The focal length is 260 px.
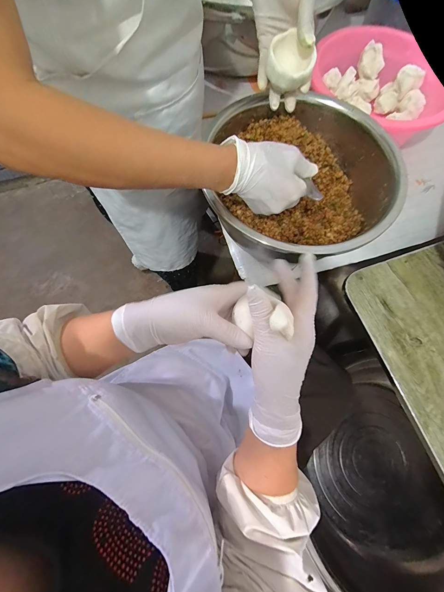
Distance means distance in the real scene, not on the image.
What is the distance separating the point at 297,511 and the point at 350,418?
93.4 cm

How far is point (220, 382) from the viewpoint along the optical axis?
0.492 meters

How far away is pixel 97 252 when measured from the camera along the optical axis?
1.248 metres

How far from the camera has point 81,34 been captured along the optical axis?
278 mm

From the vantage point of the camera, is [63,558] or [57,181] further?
[57,181]

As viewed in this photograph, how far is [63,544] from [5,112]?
11.99 inches

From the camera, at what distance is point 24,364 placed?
0.265 metres

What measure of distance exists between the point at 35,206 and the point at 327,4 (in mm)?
1440

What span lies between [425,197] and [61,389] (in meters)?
0.660

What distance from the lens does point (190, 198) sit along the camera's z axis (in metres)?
0.581

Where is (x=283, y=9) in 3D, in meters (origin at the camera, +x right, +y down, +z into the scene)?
(0.079, -0.371, 0.336)

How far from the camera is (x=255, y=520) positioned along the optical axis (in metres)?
0.235

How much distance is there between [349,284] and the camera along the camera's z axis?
18.83 inches

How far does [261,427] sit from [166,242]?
496 millimetres

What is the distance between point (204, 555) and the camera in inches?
7.52

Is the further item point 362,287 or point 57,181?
point 57,181

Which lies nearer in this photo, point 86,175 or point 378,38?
point 86,175

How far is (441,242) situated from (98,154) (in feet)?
1.972

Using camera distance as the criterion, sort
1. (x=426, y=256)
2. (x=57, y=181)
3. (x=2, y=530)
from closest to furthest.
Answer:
(x=2, y=530) < (x=426, y=256) < (x=57, y=181)

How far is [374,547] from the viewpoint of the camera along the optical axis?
2.914ft

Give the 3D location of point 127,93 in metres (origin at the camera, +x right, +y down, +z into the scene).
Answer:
(-0.123, -0.264, 0.338)

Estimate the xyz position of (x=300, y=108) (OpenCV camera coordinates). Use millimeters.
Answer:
(133, -317, 438)

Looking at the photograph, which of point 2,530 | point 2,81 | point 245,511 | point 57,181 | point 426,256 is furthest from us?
point 57,181
